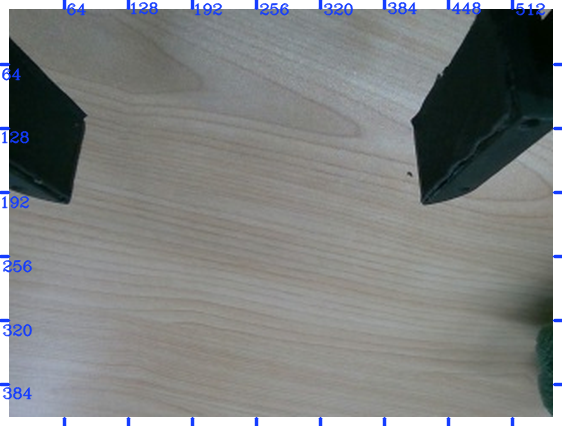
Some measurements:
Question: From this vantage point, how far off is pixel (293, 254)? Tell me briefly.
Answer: About 17.0cm from the camera.

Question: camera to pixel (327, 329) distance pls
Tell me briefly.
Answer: It's about 20.2cm away.

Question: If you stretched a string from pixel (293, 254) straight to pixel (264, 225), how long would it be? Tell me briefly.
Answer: The distance is about 2.1cm.

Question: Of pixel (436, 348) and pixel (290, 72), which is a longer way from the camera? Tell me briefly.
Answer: The more distant is pixel (436, 348).

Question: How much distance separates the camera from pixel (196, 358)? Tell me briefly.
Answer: It's 21.6cm away.

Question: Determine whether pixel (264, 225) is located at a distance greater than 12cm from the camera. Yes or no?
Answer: yes

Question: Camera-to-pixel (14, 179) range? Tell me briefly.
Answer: Looks like 7.5cm.

